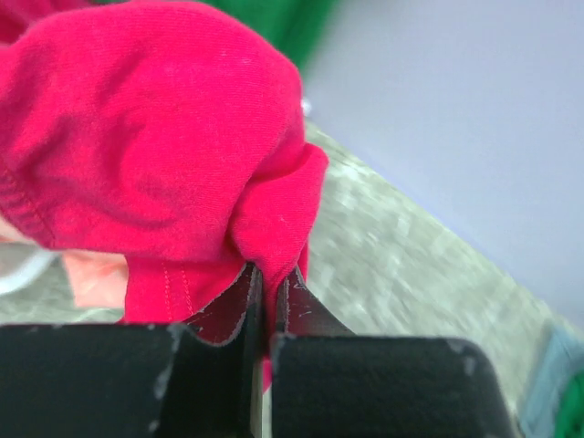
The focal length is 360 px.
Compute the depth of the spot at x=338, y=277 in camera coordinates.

49.9 centimetres.

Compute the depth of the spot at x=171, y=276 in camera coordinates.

14.9 centimetres.

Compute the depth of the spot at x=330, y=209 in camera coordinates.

51.4 centimetres.

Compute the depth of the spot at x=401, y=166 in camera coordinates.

52.2 centimetres.

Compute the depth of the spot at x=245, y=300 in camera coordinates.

9.6 centimetres.

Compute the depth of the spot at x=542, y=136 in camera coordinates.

37.0 centimetres.

